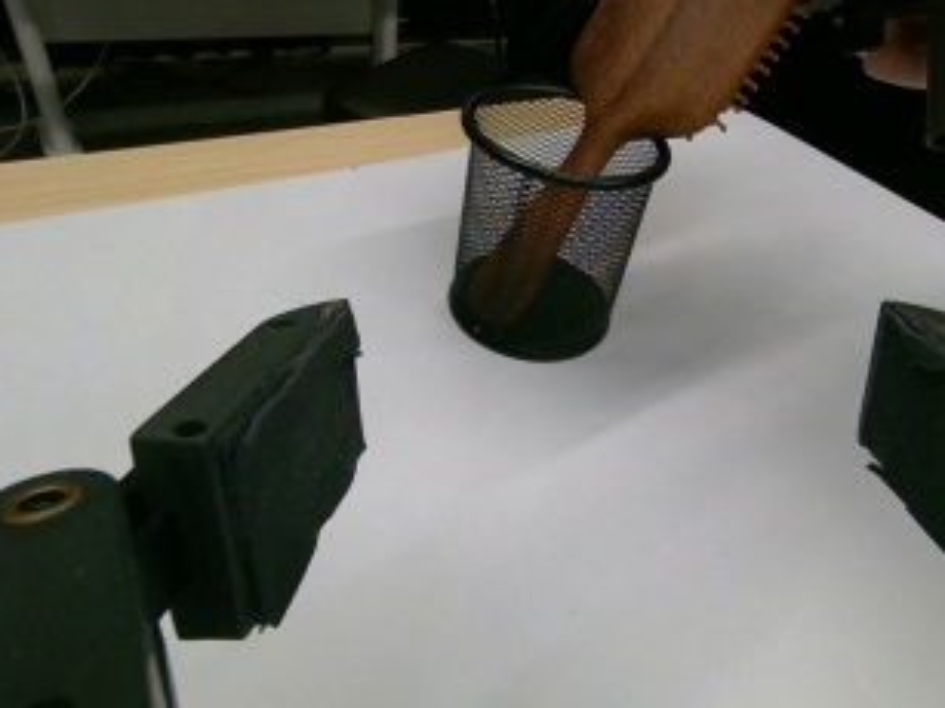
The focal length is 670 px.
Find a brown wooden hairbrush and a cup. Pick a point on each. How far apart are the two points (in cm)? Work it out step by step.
Brown wooden hairbrush: pixel (681, 38), depth ≈ 28.4 cm
Cup: pixel (534, 284), depth ≈ 29.1 cm
Gap across the image ≈ 12.2 cm
Depth gap = 29.1 - 28.4 = 0.7 cm
Total distance = √(gap across the image² + depth gap²) = √(12.2² + 0.7²) = 12.2 cm
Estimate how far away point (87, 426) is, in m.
0.24
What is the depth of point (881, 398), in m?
0.10
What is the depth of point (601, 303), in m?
0.31
